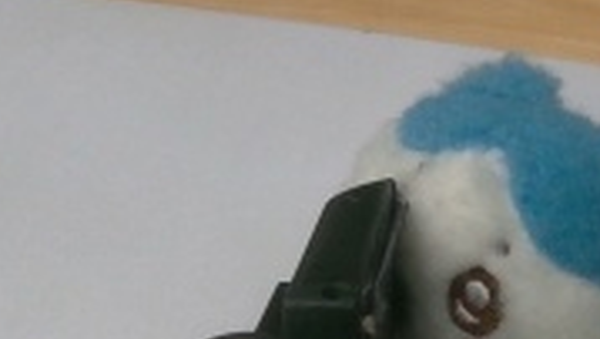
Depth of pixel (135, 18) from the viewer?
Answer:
roughly 18.6 in
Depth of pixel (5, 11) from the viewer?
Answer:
roughly 21.1 in
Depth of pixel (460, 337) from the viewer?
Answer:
roughly 3.5 in
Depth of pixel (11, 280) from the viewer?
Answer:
roughly 13.7 in
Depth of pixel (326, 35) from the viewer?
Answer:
roughly 15.5 in
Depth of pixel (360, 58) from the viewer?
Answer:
roughly 14.6 in
